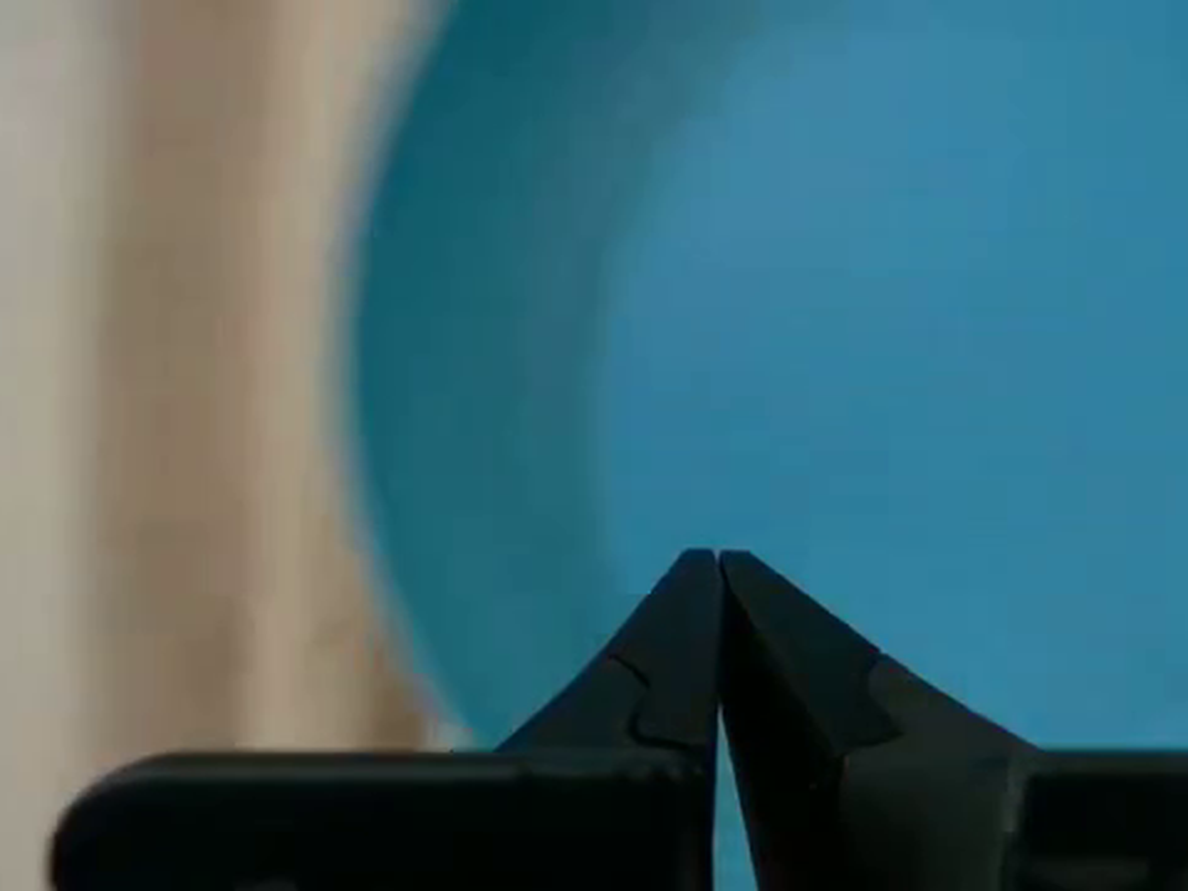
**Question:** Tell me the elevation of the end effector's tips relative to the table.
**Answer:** 71 millimetres

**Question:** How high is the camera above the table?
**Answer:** 180 millimetres

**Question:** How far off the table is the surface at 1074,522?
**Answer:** 0 millimetres

